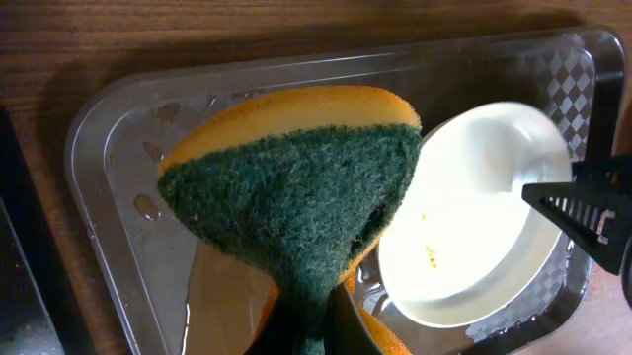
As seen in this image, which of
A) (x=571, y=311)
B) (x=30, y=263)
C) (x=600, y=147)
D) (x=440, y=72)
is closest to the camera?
(x=30, y=263)

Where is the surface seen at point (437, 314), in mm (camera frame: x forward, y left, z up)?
(277, -105, -118)

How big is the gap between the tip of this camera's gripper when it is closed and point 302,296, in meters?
0.02

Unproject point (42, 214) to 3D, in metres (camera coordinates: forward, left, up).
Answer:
(0.172, 0.149, -0.020)

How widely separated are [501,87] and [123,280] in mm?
297

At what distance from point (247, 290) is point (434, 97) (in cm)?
19.0

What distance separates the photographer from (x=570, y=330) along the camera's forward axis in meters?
0.37

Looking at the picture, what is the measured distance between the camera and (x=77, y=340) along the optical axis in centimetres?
19.4

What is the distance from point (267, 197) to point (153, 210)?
14.9 cm

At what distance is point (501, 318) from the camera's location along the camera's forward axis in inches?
12.62

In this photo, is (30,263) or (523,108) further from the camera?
(523,108)

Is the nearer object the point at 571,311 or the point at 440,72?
the point at 440,72

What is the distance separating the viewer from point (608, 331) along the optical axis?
396 millimetres

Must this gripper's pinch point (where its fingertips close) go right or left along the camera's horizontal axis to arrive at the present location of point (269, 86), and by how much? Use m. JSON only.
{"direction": "left", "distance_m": 0.028}

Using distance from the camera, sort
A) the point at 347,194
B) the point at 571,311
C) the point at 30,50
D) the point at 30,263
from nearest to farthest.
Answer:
the point at 347,194 < the point at 30,50 < the point at 30,263 < the point at 571,311

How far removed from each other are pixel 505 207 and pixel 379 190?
25.6 cm

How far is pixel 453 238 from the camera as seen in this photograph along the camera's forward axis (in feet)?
0.89

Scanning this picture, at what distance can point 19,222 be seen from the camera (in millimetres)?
168

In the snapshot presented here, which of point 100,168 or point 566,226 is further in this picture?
point 566,226

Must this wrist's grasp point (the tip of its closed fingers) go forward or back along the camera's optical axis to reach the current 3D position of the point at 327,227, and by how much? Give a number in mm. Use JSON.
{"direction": "back", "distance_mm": 22}

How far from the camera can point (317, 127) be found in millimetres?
68

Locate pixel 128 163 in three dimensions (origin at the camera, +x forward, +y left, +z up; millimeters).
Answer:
(179, 106, 9)

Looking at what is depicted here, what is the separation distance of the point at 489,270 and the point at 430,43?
0.21 meters

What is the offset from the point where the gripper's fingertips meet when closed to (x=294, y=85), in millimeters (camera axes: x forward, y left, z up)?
(101, 13, 91)

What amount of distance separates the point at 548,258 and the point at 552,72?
18.4 centimetres

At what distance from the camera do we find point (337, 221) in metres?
0.07

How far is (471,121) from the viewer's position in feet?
0.78
